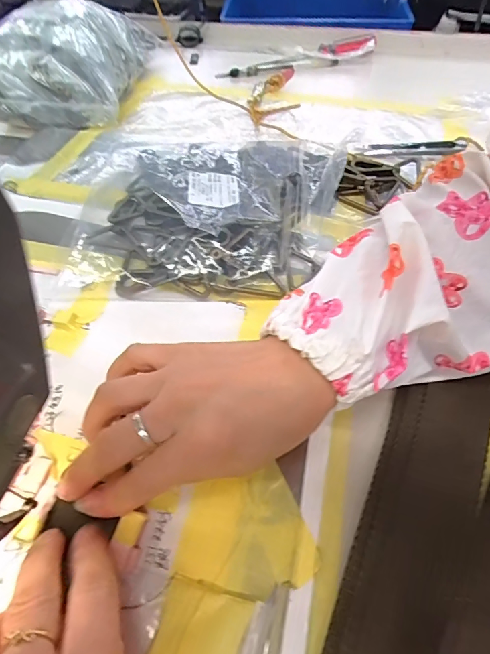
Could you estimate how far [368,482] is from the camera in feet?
0.678

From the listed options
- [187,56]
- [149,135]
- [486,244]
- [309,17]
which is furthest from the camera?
[309,17]

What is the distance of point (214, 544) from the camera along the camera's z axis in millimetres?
192

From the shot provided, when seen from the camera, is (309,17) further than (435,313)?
Yes

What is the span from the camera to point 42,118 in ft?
1.443

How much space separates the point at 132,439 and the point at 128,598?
72mm

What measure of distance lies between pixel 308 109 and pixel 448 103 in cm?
16.7

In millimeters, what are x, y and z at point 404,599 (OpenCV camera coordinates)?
(67, 114, 168)

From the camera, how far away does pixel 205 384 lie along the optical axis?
183 millimetres

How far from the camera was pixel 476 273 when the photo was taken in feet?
0.681

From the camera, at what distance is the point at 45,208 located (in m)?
0.350

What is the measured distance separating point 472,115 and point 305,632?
514mm

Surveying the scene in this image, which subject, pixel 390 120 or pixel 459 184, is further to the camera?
pixel 390 120

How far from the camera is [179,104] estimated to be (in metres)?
0.483

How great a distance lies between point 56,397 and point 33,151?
0.358 m

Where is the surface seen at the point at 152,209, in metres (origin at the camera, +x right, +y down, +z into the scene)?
(-0.076, -0.096, 0.330)

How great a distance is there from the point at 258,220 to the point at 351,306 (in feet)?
0.410

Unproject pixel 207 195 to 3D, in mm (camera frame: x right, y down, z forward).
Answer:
(-29, -104, 320)

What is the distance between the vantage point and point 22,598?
0.469 feet

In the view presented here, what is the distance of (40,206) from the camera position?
0.352 metres

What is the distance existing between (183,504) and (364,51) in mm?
600

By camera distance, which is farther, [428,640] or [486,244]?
[486,244]

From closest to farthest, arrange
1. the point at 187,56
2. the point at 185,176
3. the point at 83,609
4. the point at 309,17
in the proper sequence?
1. the point at 83,609
2. the point at 185,176
3. the point at 187,56
4. the point at 309,17
